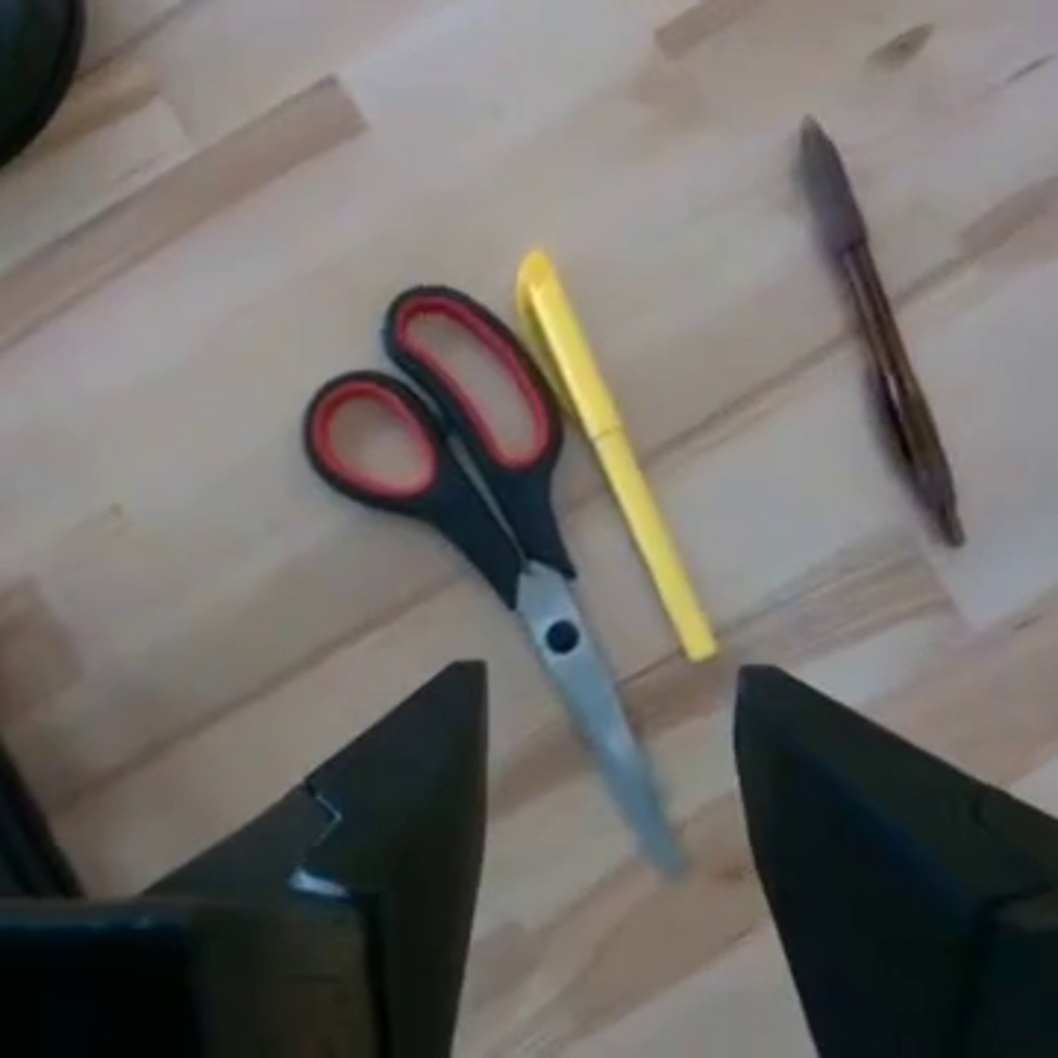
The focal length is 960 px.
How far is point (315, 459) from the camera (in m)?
0.295
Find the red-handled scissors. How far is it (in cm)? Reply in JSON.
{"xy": [474, 483], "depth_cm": 29.5}
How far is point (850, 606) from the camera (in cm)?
29.4
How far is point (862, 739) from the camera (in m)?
0.084
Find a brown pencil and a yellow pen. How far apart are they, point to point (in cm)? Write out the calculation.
Brown pencil: at (880, 333), depth ≈ 29.6 cm
Yellow pen: at (612, 456), depth ≈ 29.3 cm
Difference in the image plane ≈ 9.2 cm
Depth difference = 29.6 - 29.3 = 0.3 cm
Total distance = √(difference in the image plane² + depth difference²) = √(9.2² + 0.3²) = 9.2 cm
